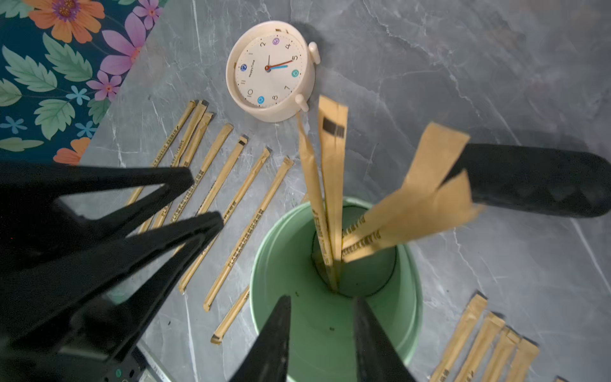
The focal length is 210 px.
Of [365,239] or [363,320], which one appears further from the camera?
[365,239]

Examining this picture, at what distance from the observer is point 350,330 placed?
72mm

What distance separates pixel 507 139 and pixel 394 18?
0.206 meters

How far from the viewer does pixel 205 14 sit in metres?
0.380

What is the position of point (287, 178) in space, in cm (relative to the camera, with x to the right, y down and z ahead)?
(-3.9, -1.0, 30.5)

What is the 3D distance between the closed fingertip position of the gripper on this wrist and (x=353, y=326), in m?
0.026

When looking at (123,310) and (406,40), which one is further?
(406,40)

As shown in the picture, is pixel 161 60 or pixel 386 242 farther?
pixel 161 60

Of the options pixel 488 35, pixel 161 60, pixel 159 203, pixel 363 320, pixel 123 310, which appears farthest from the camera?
pixel 161 60

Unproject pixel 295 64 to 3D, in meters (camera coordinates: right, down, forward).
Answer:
(-0.026, -0.154, 0.291)

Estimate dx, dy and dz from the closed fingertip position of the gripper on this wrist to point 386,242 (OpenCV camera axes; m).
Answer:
(0.039, -0.022, 0.023)

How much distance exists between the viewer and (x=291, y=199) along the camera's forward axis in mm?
300

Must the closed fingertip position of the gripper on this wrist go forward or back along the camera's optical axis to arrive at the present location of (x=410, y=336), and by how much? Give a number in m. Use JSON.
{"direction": "forward", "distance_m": 0.024}

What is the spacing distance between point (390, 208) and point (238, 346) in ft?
1.004

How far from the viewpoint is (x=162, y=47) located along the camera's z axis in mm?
394

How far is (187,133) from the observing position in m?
0.353

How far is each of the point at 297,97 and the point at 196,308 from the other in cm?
31.7

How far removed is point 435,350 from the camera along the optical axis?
239 mm

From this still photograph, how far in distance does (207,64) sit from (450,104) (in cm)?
37.9

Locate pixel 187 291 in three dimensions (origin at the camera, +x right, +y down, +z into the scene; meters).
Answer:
(-0.193, 0.148, 0.322)

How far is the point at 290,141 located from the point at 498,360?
0.335 meters

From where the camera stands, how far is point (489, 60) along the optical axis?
0.261m

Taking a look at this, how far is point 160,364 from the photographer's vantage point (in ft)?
1.045

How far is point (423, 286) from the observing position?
24.9 centimetres

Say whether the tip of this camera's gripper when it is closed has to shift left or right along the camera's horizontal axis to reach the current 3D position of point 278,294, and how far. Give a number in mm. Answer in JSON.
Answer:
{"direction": "left", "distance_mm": 30}

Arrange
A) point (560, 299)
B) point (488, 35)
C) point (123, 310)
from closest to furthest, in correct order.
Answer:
point (123, 310) → point (560, 299) → point (488, 35)

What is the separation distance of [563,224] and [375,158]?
0.204 m
